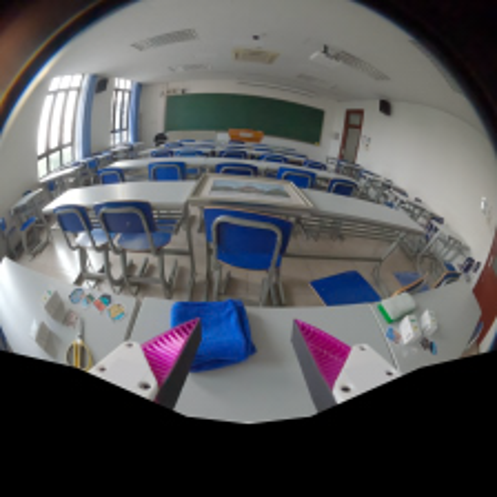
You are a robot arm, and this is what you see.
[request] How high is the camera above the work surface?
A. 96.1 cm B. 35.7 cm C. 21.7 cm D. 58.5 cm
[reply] B
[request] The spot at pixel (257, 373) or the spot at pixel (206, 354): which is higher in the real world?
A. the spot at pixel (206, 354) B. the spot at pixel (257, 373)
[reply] A
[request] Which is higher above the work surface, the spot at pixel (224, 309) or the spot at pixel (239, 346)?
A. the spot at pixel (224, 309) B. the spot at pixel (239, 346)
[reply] B
